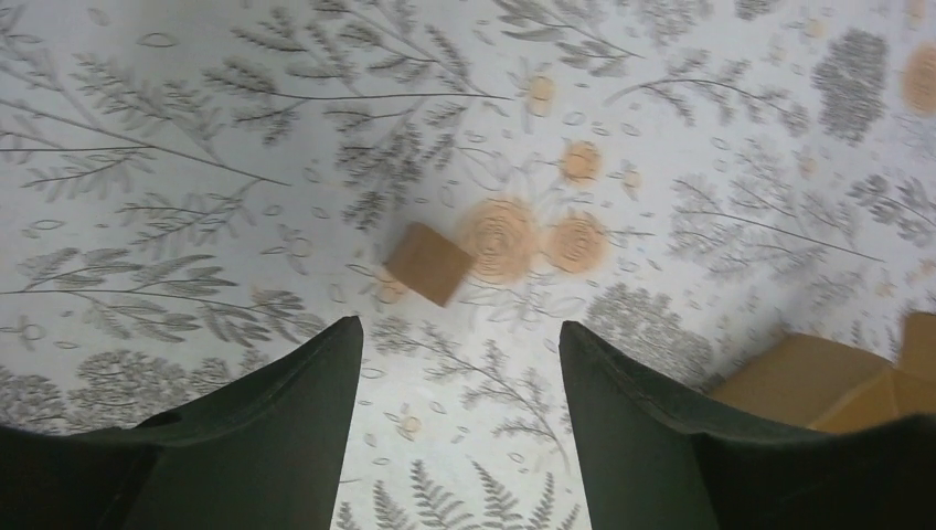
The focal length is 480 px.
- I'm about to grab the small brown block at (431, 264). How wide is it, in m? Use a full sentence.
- The small brown block at (431, 264) has a width of 0.03 m.
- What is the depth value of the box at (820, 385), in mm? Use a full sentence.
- The depth of the box at (820, 385) is 238 mm.
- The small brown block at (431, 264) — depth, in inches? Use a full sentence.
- The small brown block at (431, 264) sits 8 in from the camera.
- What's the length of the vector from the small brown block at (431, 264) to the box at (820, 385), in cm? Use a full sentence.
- As the crow flies, the small brown block at (431, 264) to the box at (820, 385) is 21 cm.
